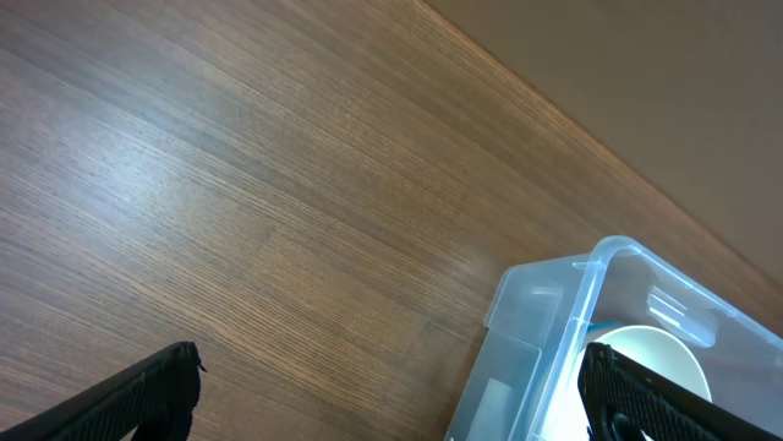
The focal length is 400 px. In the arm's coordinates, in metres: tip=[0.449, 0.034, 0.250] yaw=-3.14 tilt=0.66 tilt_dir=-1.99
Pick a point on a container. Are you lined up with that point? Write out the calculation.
Container: pixel (613, 286)
Going straight down, the gripper lands at: (297, 300)
Error right in the picture ≈ 0.255 m
Error up in the picture ≈ 0.015 m
Picture right, in the arm's axes = (cos(yaw), sin(yaw)) = (cos(-3.14), sin(-3.14)) = (-1.000, -0.002)
Picture up, in the arm's axes = (-sin(yaw), cos(yaw)) = (0.002, -1.000)
Move = error right × picture right + error up × picture up = 0.255 × (-1.000, -0.002) + 0.015 × (0.002, -1.000) = (-0.255, -0.016) m
New position = tip + move = (0.449, 0.034) + (-0.255, -0.016) = (0.194, 0.018) m
Distance to move = √((-0.255)² + (-0.016)²) = 0.256 m
Lined up (within 0.02 m)? 0.256 ≥ 0.02, so no
